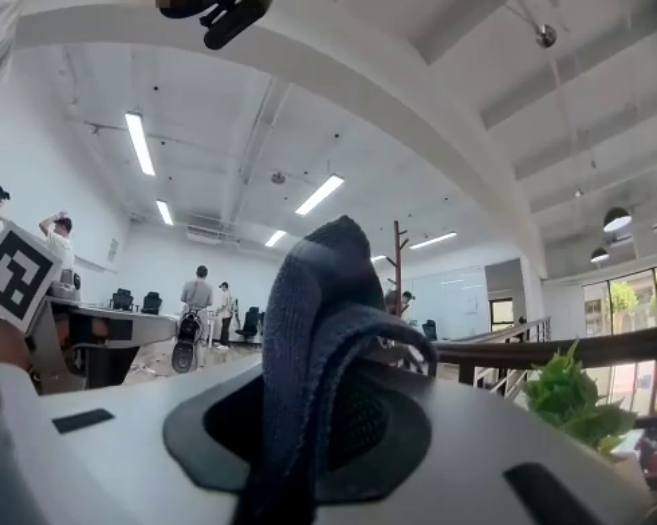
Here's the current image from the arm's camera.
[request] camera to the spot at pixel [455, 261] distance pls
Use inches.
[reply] Approximately 186.0 inches.
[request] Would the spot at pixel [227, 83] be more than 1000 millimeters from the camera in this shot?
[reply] Yes.
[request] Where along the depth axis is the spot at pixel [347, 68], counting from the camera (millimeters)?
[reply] Approximately 725 millimeters.
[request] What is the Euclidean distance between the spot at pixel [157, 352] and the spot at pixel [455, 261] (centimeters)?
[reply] Approximately 659.2 centimeters.
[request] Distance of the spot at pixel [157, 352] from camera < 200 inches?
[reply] Yes.
